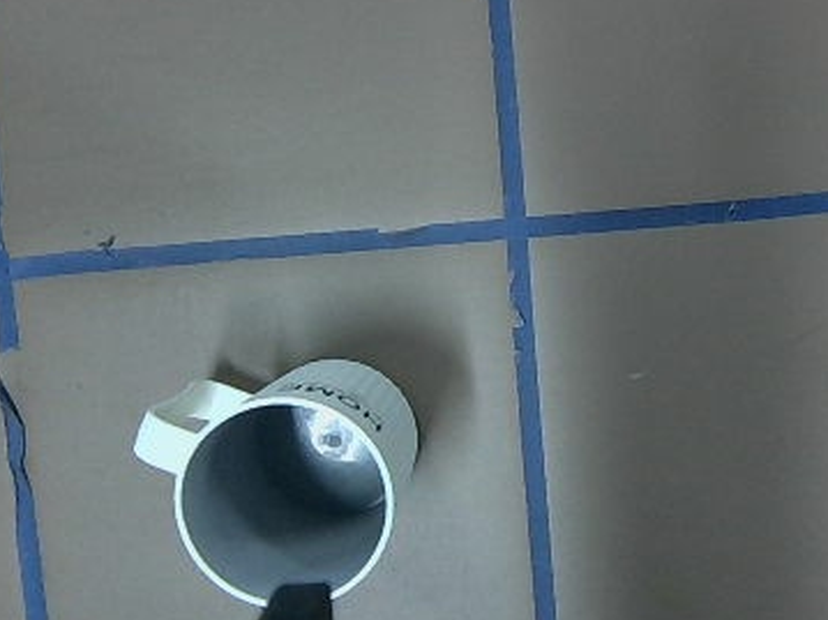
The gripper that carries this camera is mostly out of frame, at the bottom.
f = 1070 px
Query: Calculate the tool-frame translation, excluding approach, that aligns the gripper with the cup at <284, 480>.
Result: In the gripper's own frame, pointing the fingers straight at the cup at <284, 480> calls for a shift of 147 millimeters to the left and 98 millimeters down.
